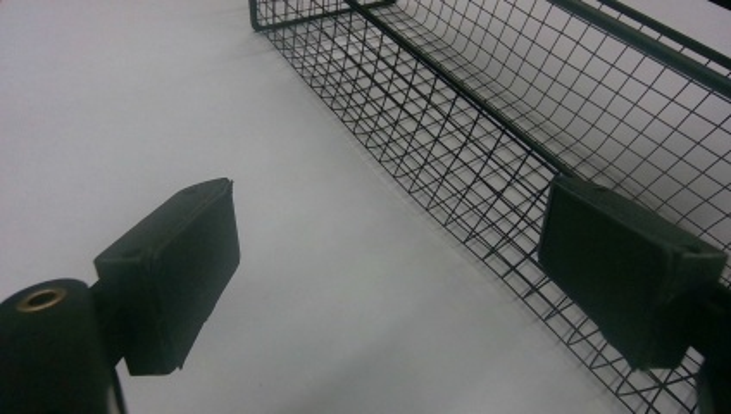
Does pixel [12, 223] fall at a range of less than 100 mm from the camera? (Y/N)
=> N
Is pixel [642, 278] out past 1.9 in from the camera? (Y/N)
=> Y
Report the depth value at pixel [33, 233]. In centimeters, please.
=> roughly 16.6 cm
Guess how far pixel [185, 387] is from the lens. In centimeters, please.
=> roughly 13.8 cm
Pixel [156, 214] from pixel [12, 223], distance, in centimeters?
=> roughly 14.6 cm
